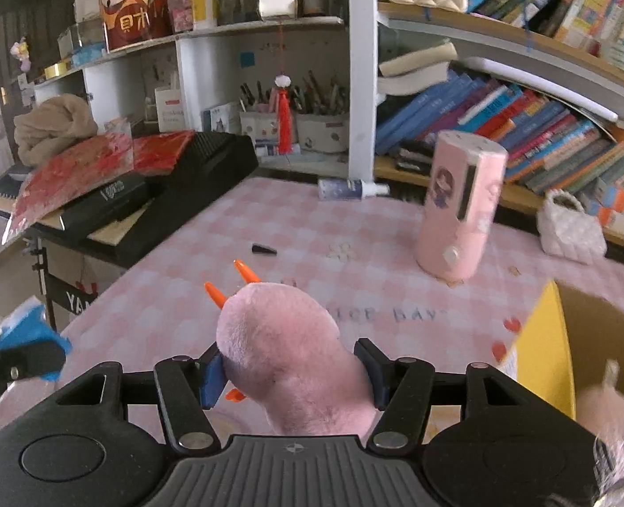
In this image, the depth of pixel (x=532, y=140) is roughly 18.6 inches.
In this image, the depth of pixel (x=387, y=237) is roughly 17.7 inches.
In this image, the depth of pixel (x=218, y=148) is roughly 23.0 inches.
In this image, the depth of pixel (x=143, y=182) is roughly 18.7 inches.
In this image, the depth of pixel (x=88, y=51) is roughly 26.3 inches.
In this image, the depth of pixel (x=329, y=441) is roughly 2.2 inches.
